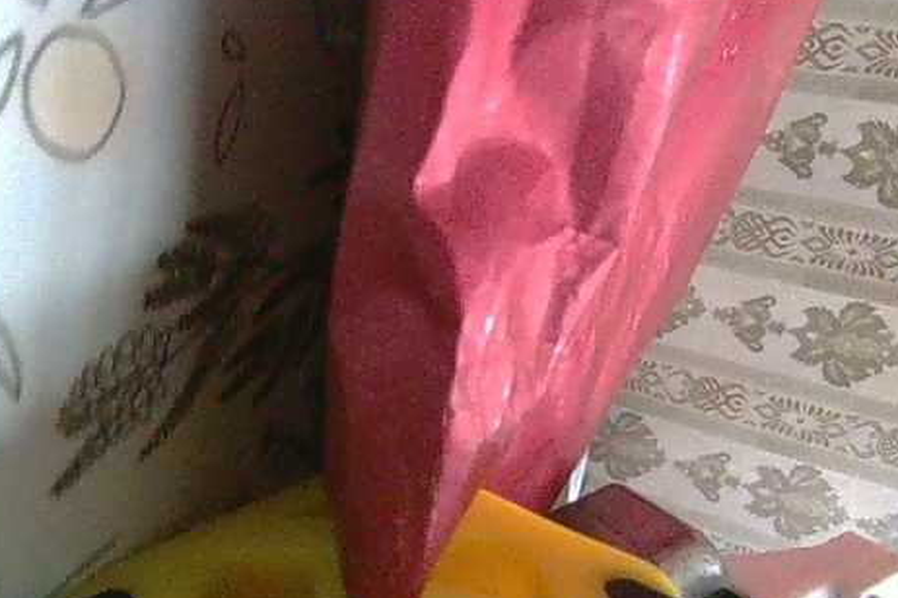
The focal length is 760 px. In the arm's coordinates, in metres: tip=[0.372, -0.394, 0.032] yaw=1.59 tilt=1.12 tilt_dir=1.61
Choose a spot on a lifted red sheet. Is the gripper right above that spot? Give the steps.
Lifted red sheet: at (580, 86)
Going straight down, the gripper lands at: (288, 472)
Error right in the image ≈ -0.004 m
Error up in the image ≈ 0.056 m
Image right, in the arm's axes = (cos(yaw), sin(yaw)) = (cos(1.59), sin(1.59)) = (-0.019, 1.000)
Image up, in the arm's axes = (-sin(yaw), cos(yaw)) = (-1.000, -0.019)
Move = error right · image right + error up · image up = -0.004 · (-0.019, 1.000) + 0.056 · (-1.000, -0.019) = (-0.056, -0.005) m
Goal = tip + move = (0.372, -0.394) + (-0.056, -0.005) = (0.316, -0.399) m
Distance to move = √((-0.056)² + (-0.005)²) = 0.056 m
Lined up (within 0.02 m)? 0.056 ≥ 0.02, so no
